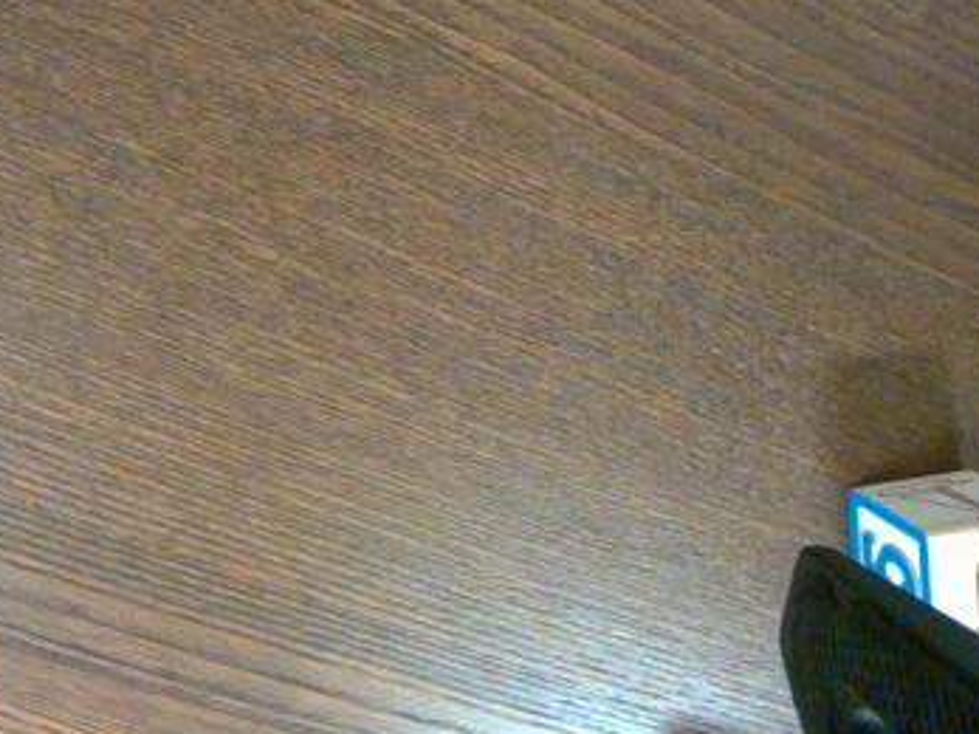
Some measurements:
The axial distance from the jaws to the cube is eight centimetres.
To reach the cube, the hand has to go right.
